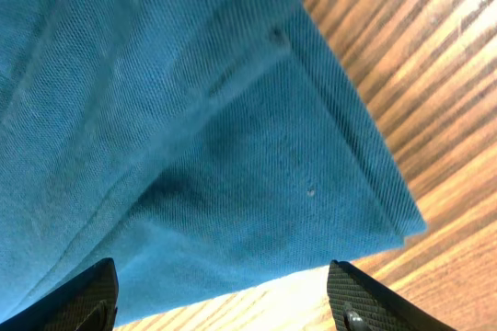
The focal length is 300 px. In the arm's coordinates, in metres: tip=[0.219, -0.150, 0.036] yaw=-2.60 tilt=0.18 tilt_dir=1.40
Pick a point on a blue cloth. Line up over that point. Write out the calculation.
Blue cloth: at (161, 142)
Going straight down, the gripper lands at: (241, 190)
Error right in the picture: about -0.033 m
Error up in the picture: about 0.022 m
Picture right, in the arm's axes = (cos(yaw), sin(yaw)) = (cos(-2.60), sin(-2.60)) = (-0.857, -0.516)
Picture up, in the arm's axes = (-sin(yaw), cos(yaw)) = (0.516, -0.857)
Move = error right * picture right + error up * picture up = -0.033 * (-0.857, -0.516) + 0.022 * (0.516, -0.857) = (0.040, -0.002) m
Target = tip + move = (0.219, -0.150) + (0.040, -0.002) = (0.259, -0.152) m
Length of the move = sqrt(0.040^2 + (-0.002)^2) = 0.040 m
Lined up before the move (within 0.02 m)? 0.040 >= 0.02, so no
